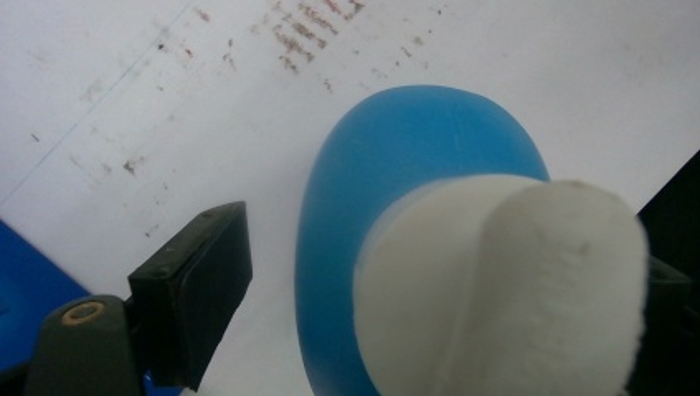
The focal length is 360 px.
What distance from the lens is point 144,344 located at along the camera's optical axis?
6.8 cm

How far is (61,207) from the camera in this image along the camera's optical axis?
0.219 metres

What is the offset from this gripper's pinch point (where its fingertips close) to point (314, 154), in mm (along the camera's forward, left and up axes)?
(111, 32, 35)

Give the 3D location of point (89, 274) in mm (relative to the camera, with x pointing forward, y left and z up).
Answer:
(221, 162, -47)

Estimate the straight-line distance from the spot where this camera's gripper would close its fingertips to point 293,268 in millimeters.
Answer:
128

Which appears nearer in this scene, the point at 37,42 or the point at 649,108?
the point at 37,42

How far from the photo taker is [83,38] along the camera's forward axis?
0.702 feet

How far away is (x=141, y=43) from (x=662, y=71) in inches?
13.11

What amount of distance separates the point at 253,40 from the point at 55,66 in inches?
4.71

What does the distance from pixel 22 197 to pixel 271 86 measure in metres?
0.166

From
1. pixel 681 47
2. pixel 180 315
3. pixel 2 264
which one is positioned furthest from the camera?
pixel 681 47

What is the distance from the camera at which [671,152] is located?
238mm

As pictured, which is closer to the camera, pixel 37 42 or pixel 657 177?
pixel 37 42

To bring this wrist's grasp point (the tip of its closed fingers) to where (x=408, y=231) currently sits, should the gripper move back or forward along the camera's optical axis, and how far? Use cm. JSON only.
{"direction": "back", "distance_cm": 7.4}

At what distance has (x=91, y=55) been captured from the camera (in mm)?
215

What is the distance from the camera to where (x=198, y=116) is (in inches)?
8.64

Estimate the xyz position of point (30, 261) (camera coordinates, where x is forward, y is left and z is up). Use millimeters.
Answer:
(206, 186, -37)

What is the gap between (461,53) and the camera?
22.6cm

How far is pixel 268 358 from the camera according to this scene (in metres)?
0.230

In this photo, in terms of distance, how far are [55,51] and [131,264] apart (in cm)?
13.6

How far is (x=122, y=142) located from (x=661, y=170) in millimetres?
350

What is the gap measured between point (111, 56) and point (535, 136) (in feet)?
0.886

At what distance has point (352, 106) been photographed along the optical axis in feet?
0.734

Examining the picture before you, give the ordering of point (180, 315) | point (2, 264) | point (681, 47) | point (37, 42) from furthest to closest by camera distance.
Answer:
point (681, 47), point (37, 42), point (2, 264), point (180, 315)

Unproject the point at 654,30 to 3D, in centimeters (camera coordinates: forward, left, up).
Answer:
(23.2, -19.8, 10.9)

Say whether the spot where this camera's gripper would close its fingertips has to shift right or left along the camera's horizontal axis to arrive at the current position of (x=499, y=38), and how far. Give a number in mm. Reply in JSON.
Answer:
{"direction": "right", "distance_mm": 85}

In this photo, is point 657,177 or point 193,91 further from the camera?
point 657,177
